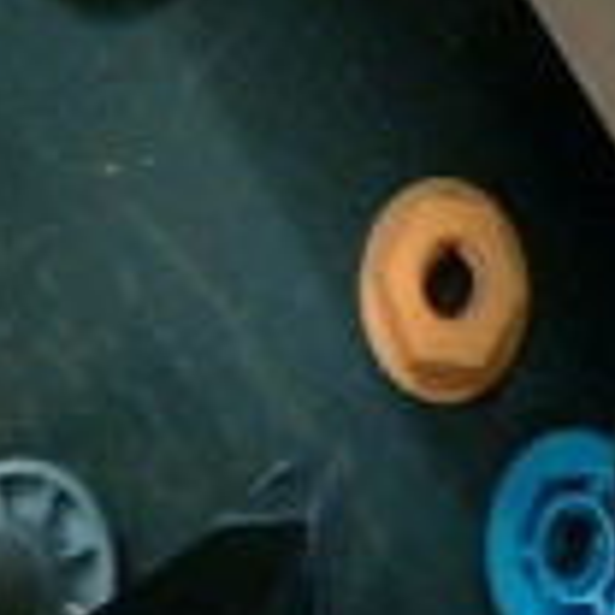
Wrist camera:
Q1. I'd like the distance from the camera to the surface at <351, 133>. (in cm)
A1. The surface at <351, 133> sits about 18.9 cm away.

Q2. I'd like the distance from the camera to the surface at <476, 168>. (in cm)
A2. The surface at <476, 168> sits about 18.8 cm away.

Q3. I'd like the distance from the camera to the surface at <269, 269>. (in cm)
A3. The surface at <269, 269> sits about 18.6 cm away.

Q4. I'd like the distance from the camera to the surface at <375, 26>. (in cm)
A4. The surface at <375, 26> sits about 19.2 cm away.

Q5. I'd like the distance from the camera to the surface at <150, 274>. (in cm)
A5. The surface at <150, 274> sits about 18.6 cm away.

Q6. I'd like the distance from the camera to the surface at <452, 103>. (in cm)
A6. The surface at <452, 103> sits about 19.0 cm away.

